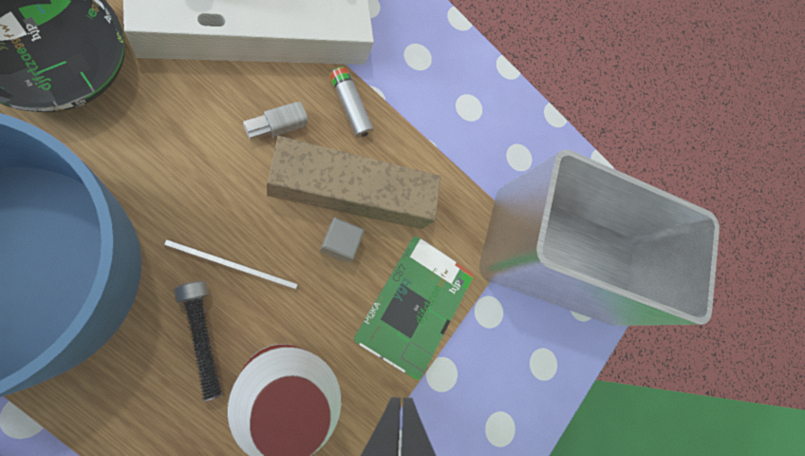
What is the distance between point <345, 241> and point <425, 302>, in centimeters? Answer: 7 centimeters
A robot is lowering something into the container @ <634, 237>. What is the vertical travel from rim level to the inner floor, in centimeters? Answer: 7 centimeters
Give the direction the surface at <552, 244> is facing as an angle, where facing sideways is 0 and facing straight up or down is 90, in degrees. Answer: 90 degrees
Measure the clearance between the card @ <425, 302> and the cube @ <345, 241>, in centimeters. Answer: 3 centimeters
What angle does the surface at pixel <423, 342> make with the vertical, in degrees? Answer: 90 degrees
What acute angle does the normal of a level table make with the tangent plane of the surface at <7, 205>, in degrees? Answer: 90 degrees
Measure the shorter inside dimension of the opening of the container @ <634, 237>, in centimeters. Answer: 7 centimeters
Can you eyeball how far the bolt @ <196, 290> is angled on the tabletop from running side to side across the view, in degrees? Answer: 74 degrees
